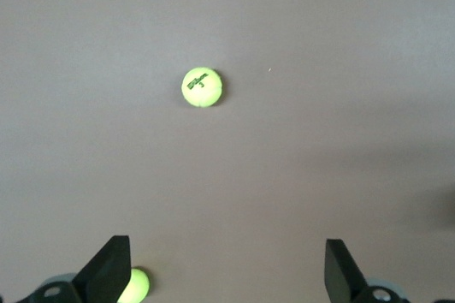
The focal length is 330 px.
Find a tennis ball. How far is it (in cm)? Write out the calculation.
Location: (201, 85)
Edges: (181, 86), (221, 86)
Apparent size = 221 − 181 = 40 px
True size ≈ 6.8 cm
Depth = focal length × true size ÷ apparent size = 330 × 6.8 ÷ 40 = 56.1 cm
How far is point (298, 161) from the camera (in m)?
0.624
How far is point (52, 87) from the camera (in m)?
0.633
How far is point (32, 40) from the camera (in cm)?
62.1
